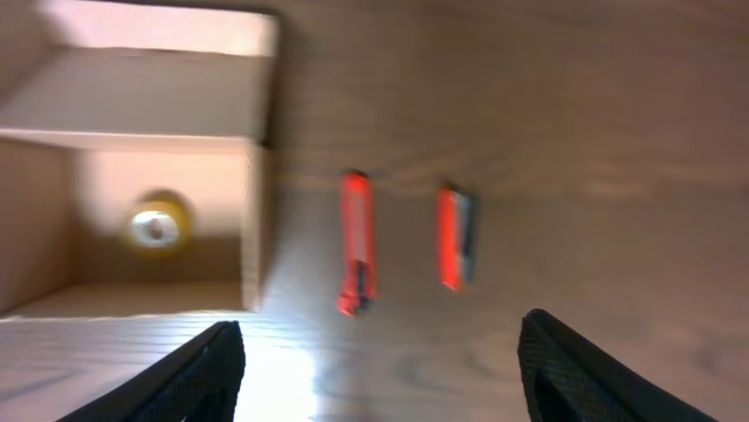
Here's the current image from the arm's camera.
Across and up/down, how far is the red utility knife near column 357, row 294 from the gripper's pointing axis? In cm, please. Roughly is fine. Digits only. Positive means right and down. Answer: (-2, 18)
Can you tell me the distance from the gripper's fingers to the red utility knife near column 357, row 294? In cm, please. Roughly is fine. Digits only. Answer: 32
